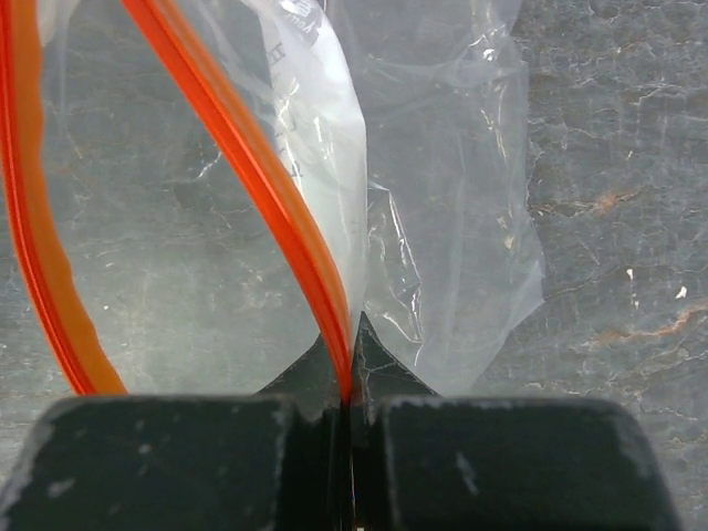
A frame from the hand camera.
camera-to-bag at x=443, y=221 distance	292 mm
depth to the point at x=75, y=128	256 mm
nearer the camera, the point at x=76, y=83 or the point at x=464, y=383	the point at x=76, y=83
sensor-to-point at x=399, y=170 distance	285 mm
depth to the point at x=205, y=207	270 mm
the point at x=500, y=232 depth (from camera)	299 mm
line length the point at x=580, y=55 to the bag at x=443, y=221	149 mm
